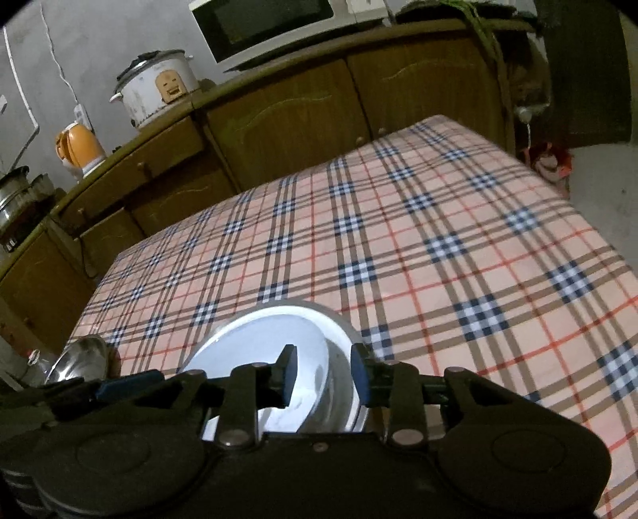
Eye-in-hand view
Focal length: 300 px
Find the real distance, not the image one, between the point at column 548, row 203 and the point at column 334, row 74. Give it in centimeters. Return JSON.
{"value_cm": 53.4}
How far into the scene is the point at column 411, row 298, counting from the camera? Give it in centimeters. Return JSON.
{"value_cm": 26.9}
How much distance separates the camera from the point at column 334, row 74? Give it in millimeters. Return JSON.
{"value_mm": 563}
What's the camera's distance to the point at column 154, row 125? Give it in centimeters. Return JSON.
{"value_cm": 63.6}
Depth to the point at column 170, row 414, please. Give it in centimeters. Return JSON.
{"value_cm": 6.0}
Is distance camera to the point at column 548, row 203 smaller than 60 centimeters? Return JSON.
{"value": true}
